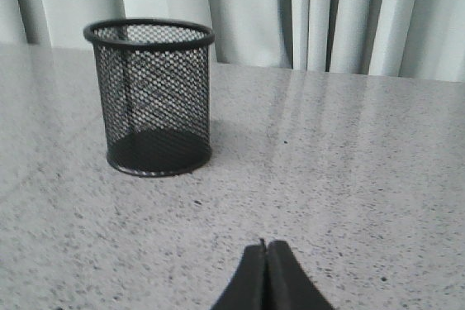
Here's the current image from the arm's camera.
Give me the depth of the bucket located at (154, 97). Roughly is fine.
27 cm

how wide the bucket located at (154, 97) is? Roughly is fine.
7 cm

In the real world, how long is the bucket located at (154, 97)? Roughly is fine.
13 cm

